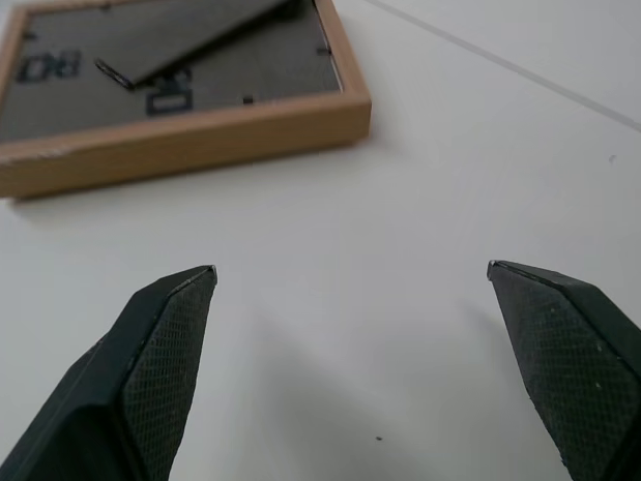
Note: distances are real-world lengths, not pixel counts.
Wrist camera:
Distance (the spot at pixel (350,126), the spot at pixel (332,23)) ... 6.2 centimetres.
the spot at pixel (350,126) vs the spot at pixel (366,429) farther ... The spot at pixel (350,126).
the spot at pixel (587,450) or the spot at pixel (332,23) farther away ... The spot at pixel (332,23).
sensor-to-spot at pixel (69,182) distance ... 16.6 centimetres.
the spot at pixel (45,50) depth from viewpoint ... 19.7 centimetres.
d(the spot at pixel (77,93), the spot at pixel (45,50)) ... 4.5 centimetres.
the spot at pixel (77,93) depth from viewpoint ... 17.8 centimetres.
